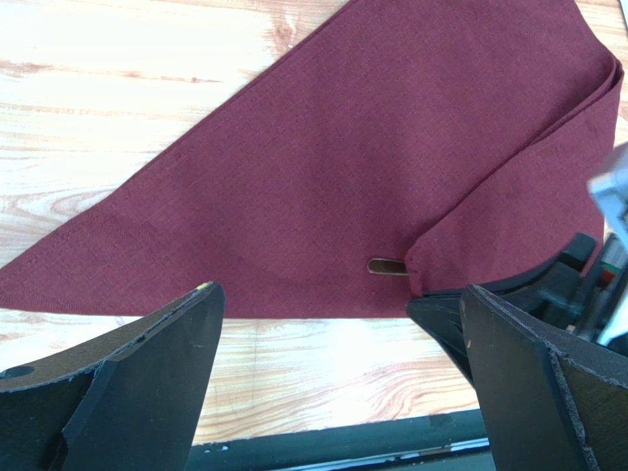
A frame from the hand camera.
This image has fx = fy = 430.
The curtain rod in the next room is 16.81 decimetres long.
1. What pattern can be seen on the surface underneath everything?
Wood grain
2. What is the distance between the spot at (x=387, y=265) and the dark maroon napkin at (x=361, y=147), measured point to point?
0.092 m.
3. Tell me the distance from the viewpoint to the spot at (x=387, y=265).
0.323 m.
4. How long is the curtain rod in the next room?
The curtain rod is 16.81 decimetres long.
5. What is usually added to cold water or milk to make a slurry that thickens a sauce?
Cornstarch or flour
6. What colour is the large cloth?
The large cloth is dark maroon.
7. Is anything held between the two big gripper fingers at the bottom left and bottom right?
No, those two fingers are spread apart with nothing held between them.
